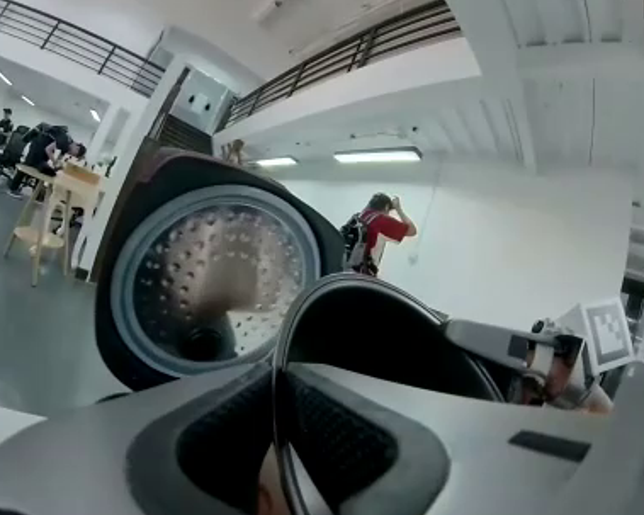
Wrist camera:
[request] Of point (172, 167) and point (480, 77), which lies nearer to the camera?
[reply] point (172, 167)
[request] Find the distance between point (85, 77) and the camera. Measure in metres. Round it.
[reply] 2.9
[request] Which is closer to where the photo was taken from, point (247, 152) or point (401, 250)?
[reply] point (401, 250)
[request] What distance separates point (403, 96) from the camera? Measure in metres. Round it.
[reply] 1.9
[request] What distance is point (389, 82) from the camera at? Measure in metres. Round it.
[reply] 1.9
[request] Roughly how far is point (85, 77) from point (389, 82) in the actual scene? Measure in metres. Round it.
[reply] 5.3
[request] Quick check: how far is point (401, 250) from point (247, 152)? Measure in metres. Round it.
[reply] 3.4
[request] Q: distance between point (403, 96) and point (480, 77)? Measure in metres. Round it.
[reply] 0.6
